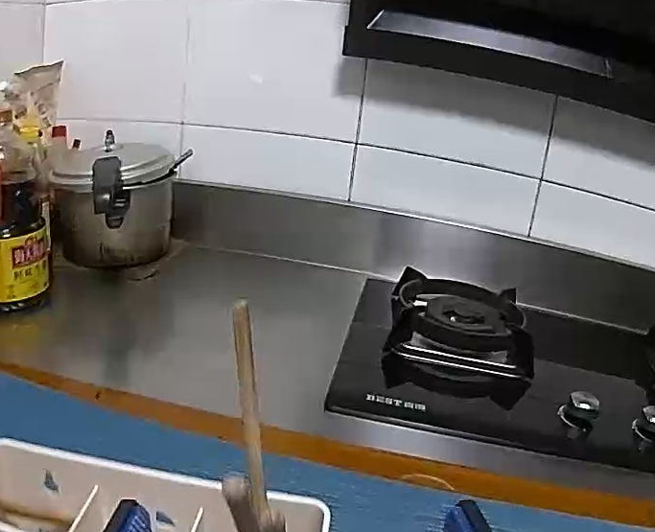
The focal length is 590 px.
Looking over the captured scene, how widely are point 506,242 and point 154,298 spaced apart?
0.599 metres

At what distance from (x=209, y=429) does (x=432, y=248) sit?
0.592 m

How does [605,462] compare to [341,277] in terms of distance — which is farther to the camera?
[341,277]

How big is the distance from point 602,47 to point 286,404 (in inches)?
29.04

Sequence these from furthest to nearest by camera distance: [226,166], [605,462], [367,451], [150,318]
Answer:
1. [226,166]
2. [150,318]
3. [605,462]
4. [367,451]

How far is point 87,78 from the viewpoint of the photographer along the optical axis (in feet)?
3.524

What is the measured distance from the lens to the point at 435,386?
0.730m

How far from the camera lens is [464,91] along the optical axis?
967mm

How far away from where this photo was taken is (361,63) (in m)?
0.984

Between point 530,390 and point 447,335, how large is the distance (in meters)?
0.137

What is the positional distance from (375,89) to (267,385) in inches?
22.36

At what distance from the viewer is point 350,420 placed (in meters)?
0.640

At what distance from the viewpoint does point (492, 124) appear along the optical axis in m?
0.975

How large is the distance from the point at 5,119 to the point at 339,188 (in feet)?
1.904

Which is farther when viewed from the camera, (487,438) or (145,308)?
(145,308)

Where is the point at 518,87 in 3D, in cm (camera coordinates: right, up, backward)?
(32.5, 31.3, -94.6)

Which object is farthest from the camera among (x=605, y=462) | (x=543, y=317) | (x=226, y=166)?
(x=226, y=166)

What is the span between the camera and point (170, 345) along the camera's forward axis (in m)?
0.746

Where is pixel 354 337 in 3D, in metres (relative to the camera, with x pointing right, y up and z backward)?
(0.038, -0.101, -0.831)

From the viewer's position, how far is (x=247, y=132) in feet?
3.480

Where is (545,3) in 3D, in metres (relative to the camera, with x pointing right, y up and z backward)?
(0.339, 0.421, -0.818)

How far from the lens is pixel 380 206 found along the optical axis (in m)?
1.060

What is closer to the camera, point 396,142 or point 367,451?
point 367,451
